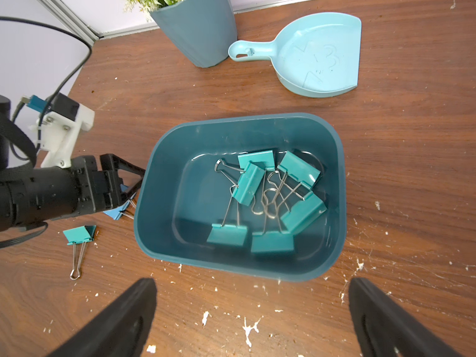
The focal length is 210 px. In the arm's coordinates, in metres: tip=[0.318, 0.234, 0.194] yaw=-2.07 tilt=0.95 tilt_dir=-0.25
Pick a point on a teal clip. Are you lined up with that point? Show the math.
Teal clip: pixel (79, 234)
Where the gripper would land, going straight down: (289, 282)
Error right in the picture ≈ -0.351 m
Error up in the picture ≈ 0.066 m
Picture right, in the arm's axes = (cos(yaw), sin(yaw)) = (cos(-2.07), sin(-2.07)) = (-0.479, -0.878)
Picture up, in the arm's axes = (-sin(yaw), cos(yaw)) = (0.878, -0.479)
Move = error right · picture right + error up · picture up = -0.351 · (-0.479, -0.878) + 0.066 · (0.878, -0.479) = (0.226, 0.277) m
New position = tip + move = (0.318, 0.234) + (0.226, 0.277) = (0.544, 0.511) m
Length of the move = √(0.226² + 0.277²) = 0.357 m
Lined up (within 0.02 m)? 0.357 ≥ 0.02, so no
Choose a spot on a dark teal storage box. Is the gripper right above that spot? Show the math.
Dark teal storage box: pixel (245, 121)
Where the gripper would land, going straight down: (289, 282)
Error right in the picture ≈ -0.028 m
Error up in the picture ≈ 0.169 m
Picture right, in the arm's axes = (cos(yaw), sin(yaw)) = (cos(-2.07), sin(-2.07)) = (-0.479, -0.878)
Picture up, in the arm's axes = (-sin(yaw), cos(yaw)) = (0.878, -0.479)
Move = error right · picture right + error up · picture up = -0.028 · (-0.479, -0.878) + 0.169 · (0.878, -0.479) = (0.162, -0.056) m
New position = tip + move = (0.318, 0.234) + (0.162, -0.056) = (0.480, 0.178) m
Length of the move = √(0.162² + (-0.056)²) = 0.171 m
Lined up (within 0.02 m)? 0.171 ≥ 0.02, so no
